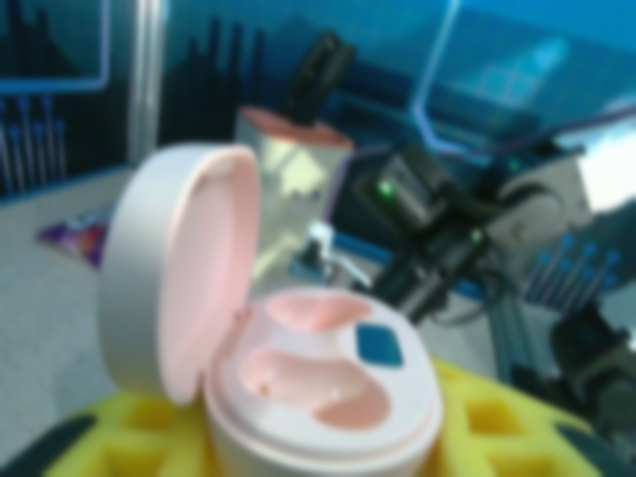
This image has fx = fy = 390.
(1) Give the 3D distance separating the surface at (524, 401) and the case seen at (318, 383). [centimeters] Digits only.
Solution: 3.7
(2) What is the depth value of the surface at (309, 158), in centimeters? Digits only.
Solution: 46.8
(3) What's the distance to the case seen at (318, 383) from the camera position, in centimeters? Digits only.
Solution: 6.5
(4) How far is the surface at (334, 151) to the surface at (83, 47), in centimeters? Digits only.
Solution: 45.6
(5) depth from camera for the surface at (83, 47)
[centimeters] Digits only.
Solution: 60.8
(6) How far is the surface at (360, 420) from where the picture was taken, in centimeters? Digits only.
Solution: 5.9
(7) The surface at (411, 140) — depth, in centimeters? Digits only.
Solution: 31.0
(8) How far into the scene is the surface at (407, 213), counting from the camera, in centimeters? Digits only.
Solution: 31.7
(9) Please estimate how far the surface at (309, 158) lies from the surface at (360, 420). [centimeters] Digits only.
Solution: 42.7
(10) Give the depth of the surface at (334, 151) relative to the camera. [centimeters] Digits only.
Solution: 48.1
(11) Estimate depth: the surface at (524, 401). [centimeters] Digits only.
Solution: 6.7
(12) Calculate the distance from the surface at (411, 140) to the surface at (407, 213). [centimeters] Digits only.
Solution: 5.8
